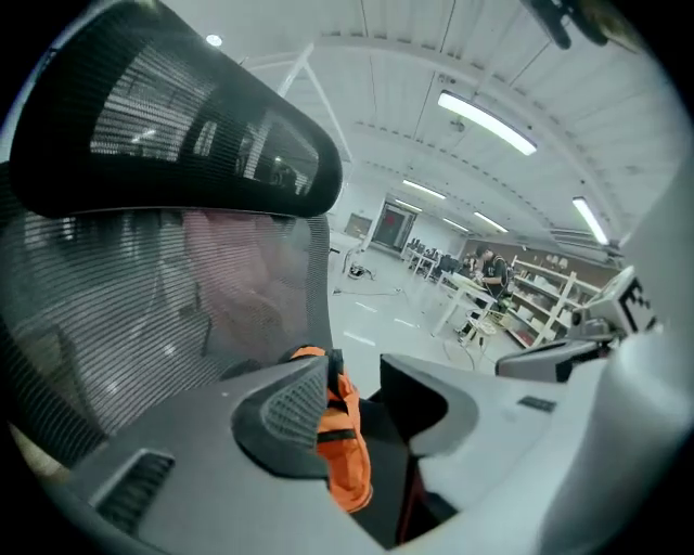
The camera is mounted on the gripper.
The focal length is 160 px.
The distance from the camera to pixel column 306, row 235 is 0.33m.
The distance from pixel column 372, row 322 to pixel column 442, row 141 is 3.19m.
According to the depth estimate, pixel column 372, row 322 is 1.92m from the camera.
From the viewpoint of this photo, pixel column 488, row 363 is 1.75m away.
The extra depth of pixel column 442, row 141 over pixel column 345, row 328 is 0.48m.
